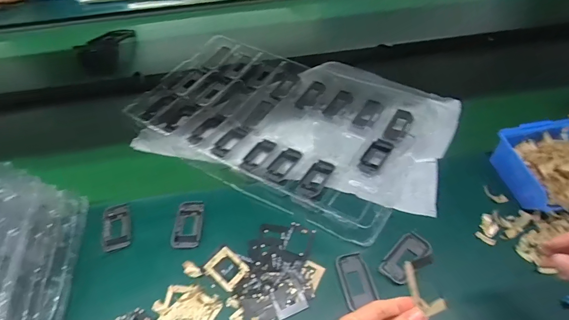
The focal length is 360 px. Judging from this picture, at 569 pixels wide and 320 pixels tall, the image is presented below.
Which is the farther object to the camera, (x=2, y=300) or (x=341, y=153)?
(x=341, y=153)

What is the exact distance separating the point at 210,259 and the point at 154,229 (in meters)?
0.10

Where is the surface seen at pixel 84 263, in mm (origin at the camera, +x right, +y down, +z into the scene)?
(-275, 143, 500)

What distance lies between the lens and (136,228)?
1.751 feet

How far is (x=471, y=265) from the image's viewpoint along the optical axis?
485mm

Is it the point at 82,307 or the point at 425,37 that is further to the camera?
the point at 425,37

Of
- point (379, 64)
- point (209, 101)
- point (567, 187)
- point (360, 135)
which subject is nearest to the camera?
point (567, 187)

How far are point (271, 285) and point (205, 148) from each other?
272 millimetres

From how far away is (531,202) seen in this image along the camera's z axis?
1.692ft

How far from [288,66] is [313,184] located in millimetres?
325

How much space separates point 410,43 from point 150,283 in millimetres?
836

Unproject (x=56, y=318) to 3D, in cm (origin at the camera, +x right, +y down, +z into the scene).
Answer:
(-28.2, 19.6, 44.9)

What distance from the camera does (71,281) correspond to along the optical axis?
47.8 cm

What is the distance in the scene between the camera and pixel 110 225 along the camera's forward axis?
0.55 meters

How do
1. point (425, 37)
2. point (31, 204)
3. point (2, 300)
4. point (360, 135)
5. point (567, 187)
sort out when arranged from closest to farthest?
point (2, 300), point (31, 204), point (567, 187), point (360, 135), point (425, 37)

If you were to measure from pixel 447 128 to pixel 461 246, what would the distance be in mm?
219

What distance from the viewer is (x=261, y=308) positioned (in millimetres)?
456

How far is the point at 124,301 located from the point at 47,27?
984 mm

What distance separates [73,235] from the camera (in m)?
0.51

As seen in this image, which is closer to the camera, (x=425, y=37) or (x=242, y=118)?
(x=242, y=118)

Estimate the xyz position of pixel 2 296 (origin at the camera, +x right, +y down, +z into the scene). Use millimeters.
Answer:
(-291, 141, 375)

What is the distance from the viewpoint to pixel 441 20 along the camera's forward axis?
0.84m

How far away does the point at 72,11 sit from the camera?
1088mm
